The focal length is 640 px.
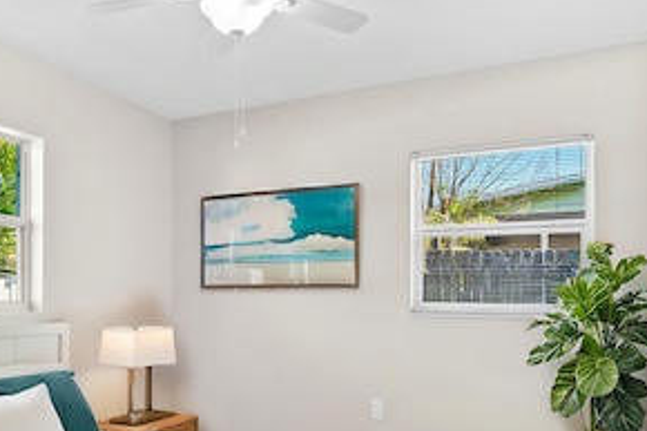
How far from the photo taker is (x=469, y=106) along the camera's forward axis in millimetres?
4118

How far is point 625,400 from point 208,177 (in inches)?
119

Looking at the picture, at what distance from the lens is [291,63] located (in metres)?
3.88

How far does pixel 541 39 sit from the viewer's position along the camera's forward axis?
3.68 metres

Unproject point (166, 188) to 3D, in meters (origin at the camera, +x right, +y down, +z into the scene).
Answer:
(-1.22, -0.19, 4.83)

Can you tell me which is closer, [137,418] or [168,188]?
[137,418]

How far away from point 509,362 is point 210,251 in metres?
2.17

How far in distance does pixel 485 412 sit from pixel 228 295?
189cm

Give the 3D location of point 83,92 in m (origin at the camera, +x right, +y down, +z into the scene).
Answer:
(-1.55, -0.77, 4.03)

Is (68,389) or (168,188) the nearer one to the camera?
(68,389)

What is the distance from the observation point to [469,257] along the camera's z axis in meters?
4.08

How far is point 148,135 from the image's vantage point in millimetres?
4664

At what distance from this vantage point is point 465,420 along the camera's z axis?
153 inches

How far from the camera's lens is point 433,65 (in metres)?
4.02

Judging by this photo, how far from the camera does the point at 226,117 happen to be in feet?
15.7

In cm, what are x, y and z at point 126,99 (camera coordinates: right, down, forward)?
(-139, -79, 441)

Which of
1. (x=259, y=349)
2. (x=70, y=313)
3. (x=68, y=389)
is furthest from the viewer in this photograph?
(x=259, y=349)

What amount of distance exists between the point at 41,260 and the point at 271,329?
1.64 m

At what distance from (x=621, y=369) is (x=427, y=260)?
1.29 meters

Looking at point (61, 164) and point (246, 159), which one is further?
point (246, 159)

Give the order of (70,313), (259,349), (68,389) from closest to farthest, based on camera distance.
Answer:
(68,389)
(70,313)
(259,349)

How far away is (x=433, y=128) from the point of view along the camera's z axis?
13.7ft

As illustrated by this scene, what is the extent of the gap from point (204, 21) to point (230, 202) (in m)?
1.65
